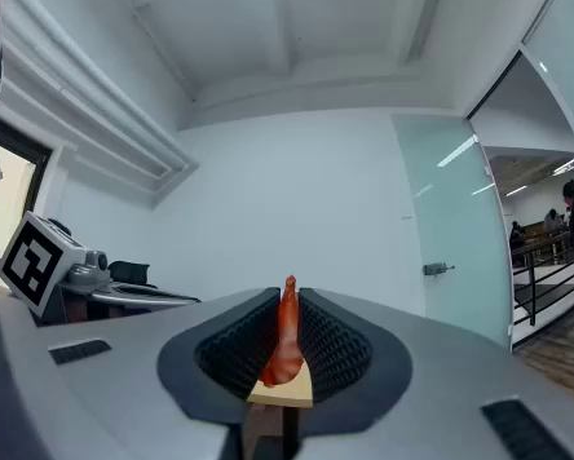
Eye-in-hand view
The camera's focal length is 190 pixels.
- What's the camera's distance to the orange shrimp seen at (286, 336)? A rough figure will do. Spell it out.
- Eleven centimetres.
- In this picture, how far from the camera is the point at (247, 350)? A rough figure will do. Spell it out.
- Nine centimetres.
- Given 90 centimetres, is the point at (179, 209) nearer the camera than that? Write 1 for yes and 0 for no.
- 0
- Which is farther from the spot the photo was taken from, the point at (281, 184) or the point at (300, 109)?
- The point at (300, 109).
